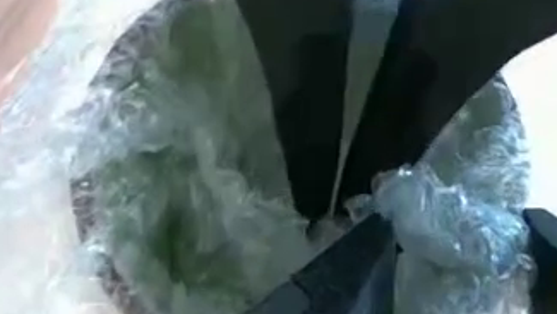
- depth reading for the green mug located at [194, 194]: 12 cm
- estimated 3D distance, the spot at [364, 100] to the spot at [7, 59]: 16 cm
- camera depth of the spot at [261, 265]: 11 cm
- camera range to the spot at [521, 282]: 9 cm
- farthest of the spot at [364, 100] and the spot at [7, 59]: the spot at [7, 59]
- more distant: the spot at [551, 71] or the spot at [124, 120]: the spot at [551, 71]
- sensor-to-spot at [489, 12] distance: 7 cm
